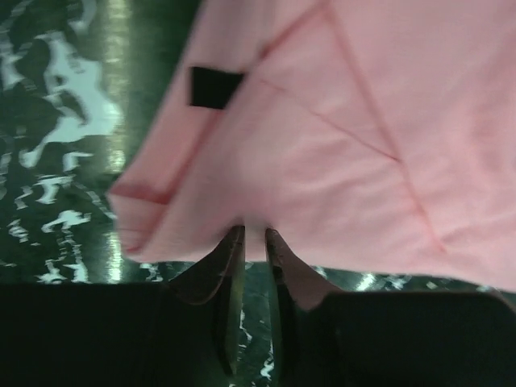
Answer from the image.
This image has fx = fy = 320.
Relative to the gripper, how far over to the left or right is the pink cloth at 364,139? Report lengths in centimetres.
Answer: right by 5.4
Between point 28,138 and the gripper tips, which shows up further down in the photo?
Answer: the gripper tips
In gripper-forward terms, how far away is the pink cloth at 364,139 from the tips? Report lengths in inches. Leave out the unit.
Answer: 1.6
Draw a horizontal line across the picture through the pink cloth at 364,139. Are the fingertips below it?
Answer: yes
